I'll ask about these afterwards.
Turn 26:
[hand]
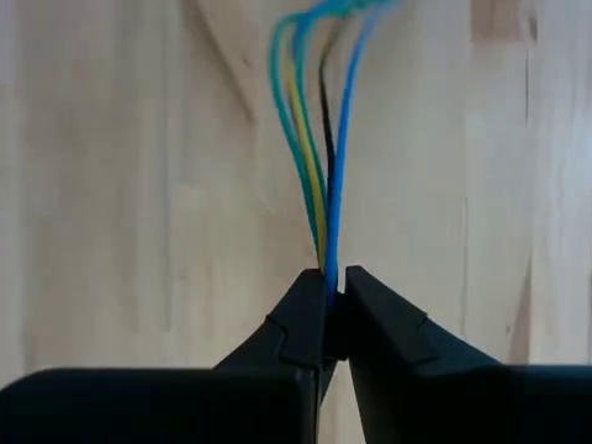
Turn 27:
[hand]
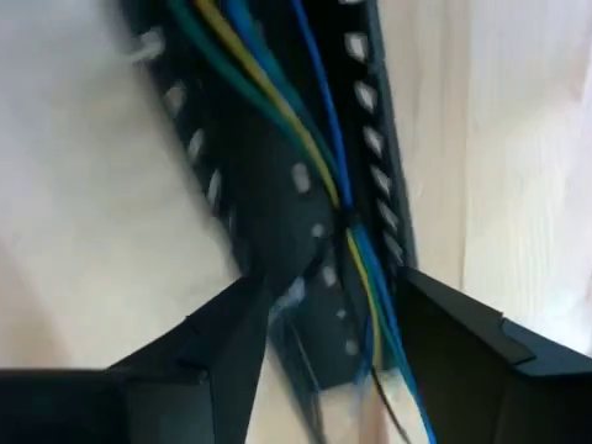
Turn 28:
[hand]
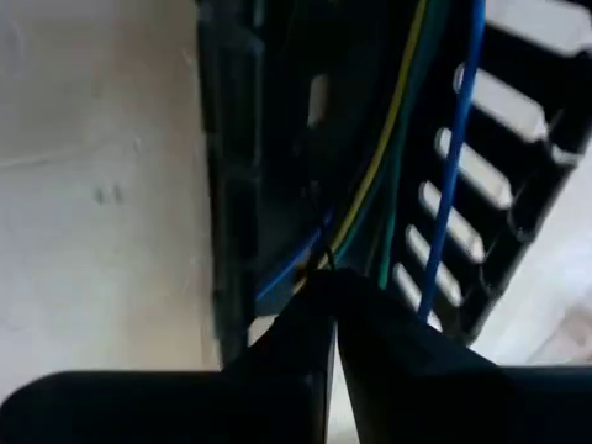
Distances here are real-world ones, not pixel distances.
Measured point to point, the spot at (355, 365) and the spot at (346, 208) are 1.8 inches apart.
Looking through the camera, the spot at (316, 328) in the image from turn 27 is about 7.6 inches away.
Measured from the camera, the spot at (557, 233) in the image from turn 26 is 10.5 inches away.
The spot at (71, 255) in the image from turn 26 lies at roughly 9.6 inches from the camera.
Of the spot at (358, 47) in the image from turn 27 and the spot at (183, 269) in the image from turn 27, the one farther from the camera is the spot at (183, 269) in the image from turn 27.
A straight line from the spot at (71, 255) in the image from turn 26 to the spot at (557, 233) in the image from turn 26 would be 12.4 inches long.
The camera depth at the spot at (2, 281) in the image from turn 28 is 4.2 inches.
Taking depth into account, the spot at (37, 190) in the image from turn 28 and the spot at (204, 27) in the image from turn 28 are 2.1 inches apart.
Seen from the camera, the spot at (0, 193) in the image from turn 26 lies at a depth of 9.4 inches.
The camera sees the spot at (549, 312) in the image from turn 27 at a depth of 8.4 inches.
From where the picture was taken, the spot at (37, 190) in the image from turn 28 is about 3.6 inches away.
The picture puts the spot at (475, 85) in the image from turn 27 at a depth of 5.6 inches.
